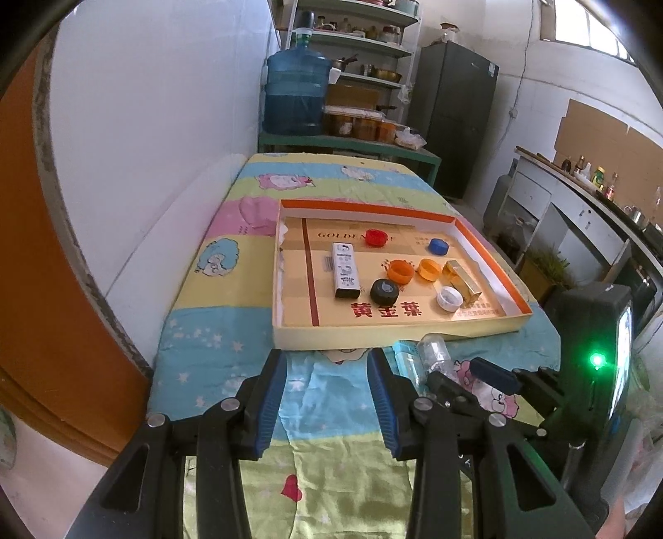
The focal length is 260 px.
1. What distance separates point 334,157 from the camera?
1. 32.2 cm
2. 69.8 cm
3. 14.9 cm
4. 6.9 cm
2
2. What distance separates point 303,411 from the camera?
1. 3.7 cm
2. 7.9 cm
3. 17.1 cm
3
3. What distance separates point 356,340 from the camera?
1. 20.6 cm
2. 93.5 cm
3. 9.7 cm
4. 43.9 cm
1
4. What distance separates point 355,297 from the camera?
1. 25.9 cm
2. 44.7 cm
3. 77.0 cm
1
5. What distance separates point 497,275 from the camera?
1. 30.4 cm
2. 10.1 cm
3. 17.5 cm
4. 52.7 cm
1
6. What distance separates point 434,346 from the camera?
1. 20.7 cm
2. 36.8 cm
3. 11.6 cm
1
